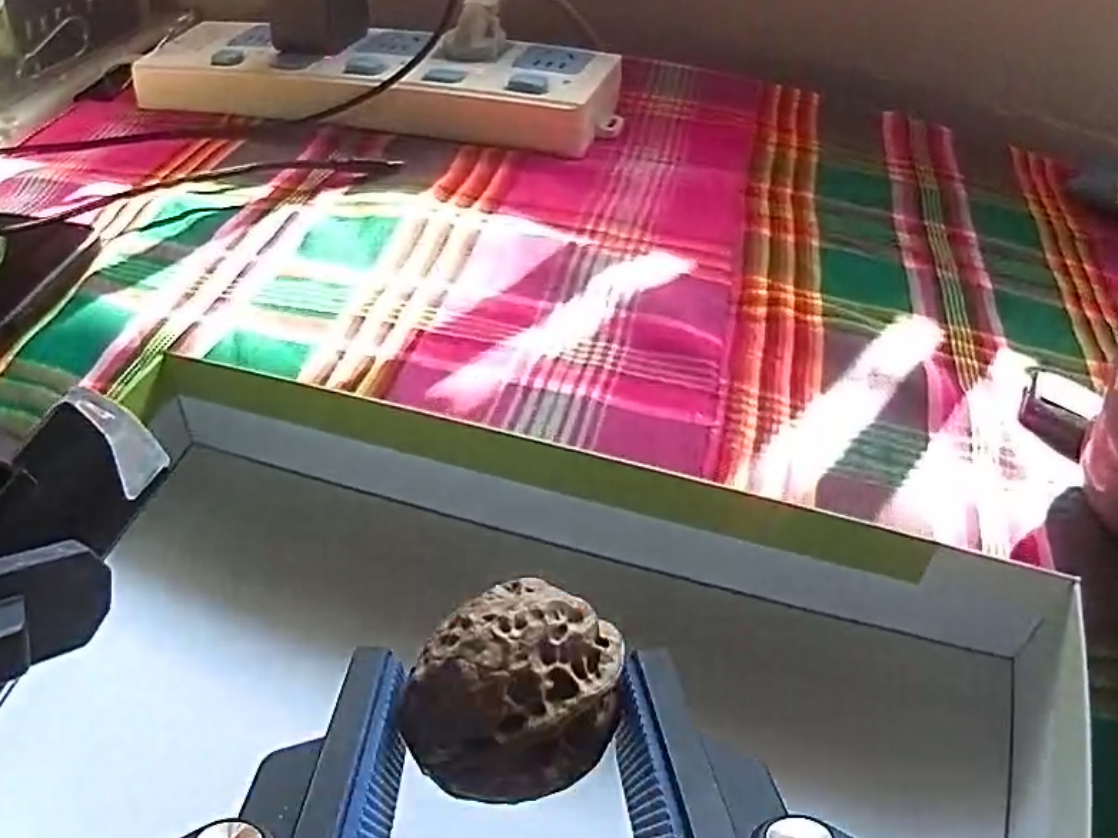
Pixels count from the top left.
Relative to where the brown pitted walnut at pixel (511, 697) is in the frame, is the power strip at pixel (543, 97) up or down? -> up
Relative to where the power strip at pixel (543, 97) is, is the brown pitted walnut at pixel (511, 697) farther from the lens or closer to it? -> closer
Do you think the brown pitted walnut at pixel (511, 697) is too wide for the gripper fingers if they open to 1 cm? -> Yes
